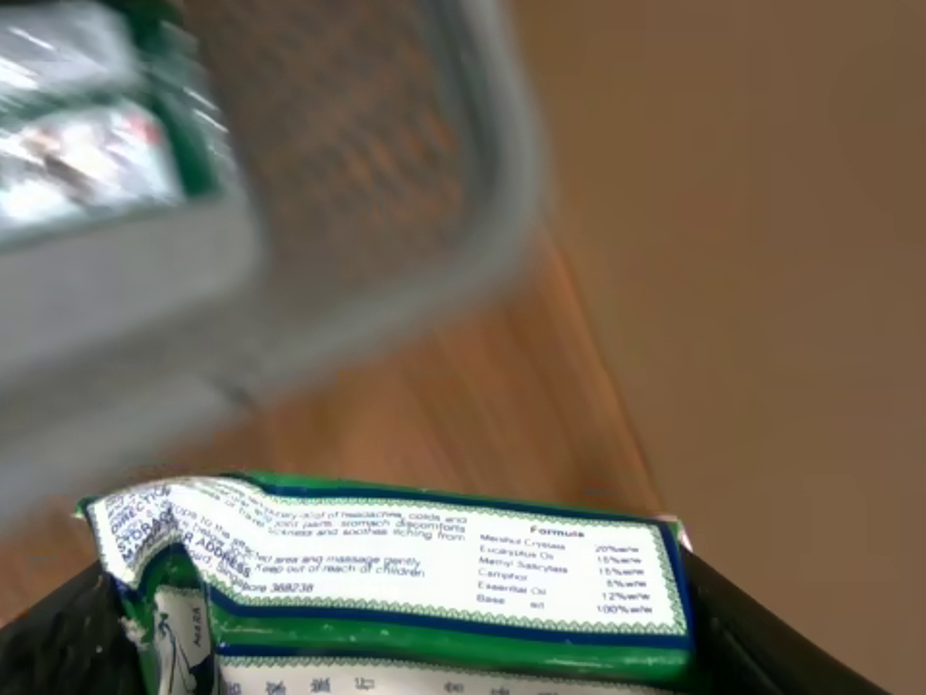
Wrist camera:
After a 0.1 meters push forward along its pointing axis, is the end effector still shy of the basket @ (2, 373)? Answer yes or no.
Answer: yes
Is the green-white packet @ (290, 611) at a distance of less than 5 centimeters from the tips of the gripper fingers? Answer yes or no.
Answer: yes
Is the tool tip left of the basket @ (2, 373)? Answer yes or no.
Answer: no
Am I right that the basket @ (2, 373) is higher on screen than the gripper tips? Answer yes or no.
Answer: yes
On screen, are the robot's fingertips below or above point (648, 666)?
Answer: above
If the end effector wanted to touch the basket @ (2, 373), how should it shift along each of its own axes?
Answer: left 0.241 meters / down 0.106 meters / forward 0.259 meters
